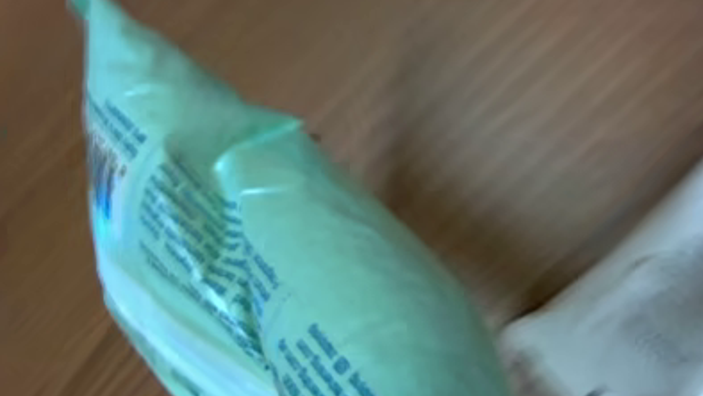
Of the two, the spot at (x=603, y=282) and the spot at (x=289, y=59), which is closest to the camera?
the spot at (x=603, y=282)
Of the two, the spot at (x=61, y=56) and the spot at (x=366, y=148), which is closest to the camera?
the spot at (x=366, y=148)
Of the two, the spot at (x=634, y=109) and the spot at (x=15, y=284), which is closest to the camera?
the spot at (x=634, y=109)
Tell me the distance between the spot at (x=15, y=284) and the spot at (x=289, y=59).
~8.3 in
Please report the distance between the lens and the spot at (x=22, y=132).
~13.2 in
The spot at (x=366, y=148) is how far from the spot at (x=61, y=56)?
~7.6 in
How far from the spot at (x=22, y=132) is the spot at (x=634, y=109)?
~12.6 in
